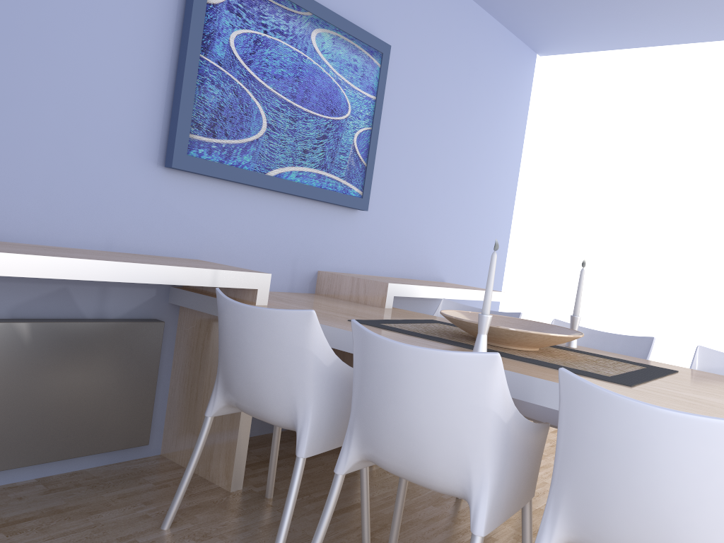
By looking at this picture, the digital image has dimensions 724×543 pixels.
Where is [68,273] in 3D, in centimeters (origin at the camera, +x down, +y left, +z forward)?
(1, 83, 178)

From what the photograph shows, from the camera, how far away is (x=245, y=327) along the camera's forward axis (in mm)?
1859

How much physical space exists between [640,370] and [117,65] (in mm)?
2101

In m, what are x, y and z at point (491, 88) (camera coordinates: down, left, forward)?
(-1.30, -0.91, 4.44)

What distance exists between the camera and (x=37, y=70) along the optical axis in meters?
2.08

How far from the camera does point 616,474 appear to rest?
121 cm

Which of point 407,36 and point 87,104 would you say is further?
point 407,36

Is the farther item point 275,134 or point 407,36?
point 407,36

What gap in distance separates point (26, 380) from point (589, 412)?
1.80m

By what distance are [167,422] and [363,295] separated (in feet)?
3.52

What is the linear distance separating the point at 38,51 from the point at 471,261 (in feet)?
10.4

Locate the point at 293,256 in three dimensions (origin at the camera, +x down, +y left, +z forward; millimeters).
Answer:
(-76, 343, 3121)

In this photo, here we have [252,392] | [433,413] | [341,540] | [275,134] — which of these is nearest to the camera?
[433,413]

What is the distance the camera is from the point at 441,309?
10.5 feet

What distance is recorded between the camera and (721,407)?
154 cm

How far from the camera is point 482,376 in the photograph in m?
1.42

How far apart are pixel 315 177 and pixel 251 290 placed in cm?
91

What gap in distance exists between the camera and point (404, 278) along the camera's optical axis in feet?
12.6

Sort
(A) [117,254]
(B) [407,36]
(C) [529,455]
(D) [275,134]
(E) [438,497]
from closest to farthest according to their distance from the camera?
1. (C) [529,455]
2. (A) [117,254]
3. (E) [438,497]
4. (D) [275,134]
5. (B) [407,36]

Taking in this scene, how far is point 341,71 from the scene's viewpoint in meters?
3.11

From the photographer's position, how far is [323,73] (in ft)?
9.91

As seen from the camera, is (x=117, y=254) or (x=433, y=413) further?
(x=117, y=254)

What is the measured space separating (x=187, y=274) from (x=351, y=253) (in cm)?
148
